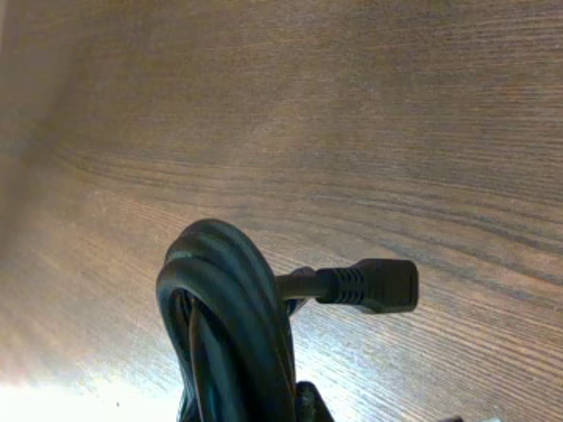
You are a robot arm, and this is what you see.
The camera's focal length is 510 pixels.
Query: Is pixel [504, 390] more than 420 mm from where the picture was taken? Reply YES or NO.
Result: NO
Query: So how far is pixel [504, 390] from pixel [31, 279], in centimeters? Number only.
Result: 54.8
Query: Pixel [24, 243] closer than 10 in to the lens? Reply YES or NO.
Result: NO
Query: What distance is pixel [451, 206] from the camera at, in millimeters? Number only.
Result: 223
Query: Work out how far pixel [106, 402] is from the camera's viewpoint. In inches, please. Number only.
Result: 16.9
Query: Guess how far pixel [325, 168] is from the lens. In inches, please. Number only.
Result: 11.0
